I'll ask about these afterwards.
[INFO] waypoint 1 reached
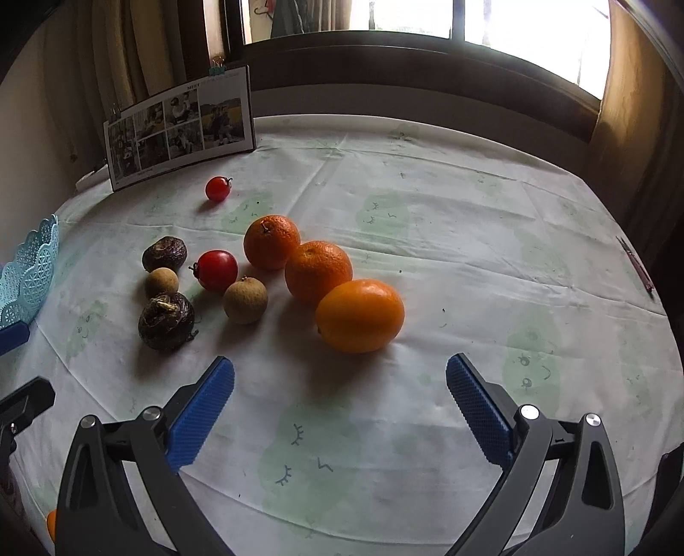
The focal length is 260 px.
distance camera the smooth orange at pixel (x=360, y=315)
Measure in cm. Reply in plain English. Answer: Somewhere near 11.8 centimetres.
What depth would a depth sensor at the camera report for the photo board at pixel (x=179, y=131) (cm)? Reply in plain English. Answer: The depth is 30.7 centimetres.
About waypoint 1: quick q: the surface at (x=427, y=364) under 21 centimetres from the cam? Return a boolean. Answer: True
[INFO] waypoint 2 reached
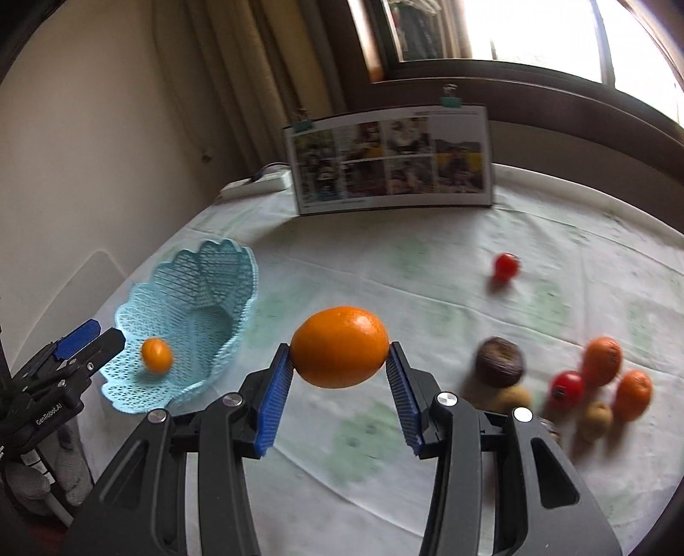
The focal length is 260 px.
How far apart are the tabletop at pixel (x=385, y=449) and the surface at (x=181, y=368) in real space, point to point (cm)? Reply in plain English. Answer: Approximately 21.4 centimetres.
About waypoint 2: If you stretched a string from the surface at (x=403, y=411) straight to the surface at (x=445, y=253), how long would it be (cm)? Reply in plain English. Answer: ~21.7 centimetres
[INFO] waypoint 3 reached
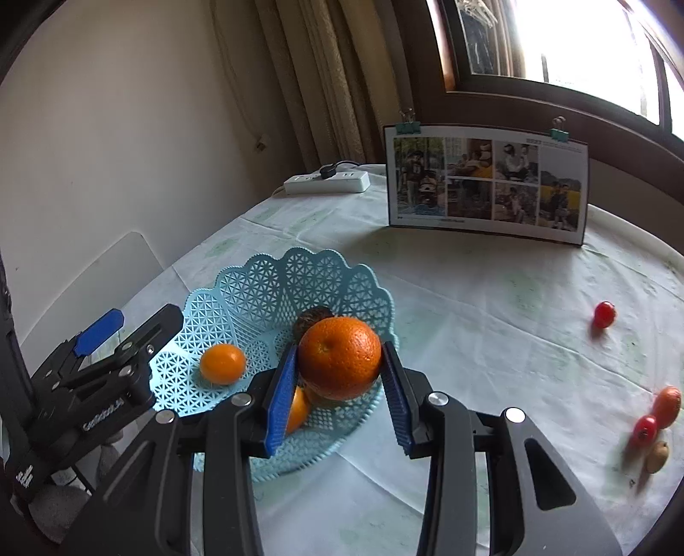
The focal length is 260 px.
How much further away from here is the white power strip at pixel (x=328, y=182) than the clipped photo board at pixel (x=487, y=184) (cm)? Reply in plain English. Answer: Approximately 21.3 centimetres.
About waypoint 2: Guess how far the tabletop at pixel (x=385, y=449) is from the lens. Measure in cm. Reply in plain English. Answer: Roughly 14.5 centimetres.
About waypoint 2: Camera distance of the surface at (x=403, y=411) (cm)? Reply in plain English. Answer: I'd say 8.5 centimetres.
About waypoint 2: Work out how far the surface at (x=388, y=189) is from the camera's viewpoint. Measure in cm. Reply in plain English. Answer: Around 34.6 centimetres.
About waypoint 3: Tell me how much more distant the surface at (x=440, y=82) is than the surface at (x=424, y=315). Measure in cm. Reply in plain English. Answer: I'd say 31.0 centimetres.
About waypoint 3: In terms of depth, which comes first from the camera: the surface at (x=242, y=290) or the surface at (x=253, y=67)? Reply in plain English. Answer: Closer: the surface at (x=242, y=290)
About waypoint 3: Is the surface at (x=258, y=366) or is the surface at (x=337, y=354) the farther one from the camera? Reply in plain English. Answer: The surface at (x=258, y=366) sits farther back.
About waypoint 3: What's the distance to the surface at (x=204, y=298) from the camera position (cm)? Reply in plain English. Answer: Estimated at 25.0 centimetres.
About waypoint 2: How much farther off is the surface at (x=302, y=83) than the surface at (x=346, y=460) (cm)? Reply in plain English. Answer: The surface at (x=302, y=83) is 46.4 centimetres farther back.
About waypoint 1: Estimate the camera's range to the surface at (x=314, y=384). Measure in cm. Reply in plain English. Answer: Approximately 12.6 centimetres.
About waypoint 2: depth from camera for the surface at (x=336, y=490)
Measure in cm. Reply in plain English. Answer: I'd say 13.0 centimetres.
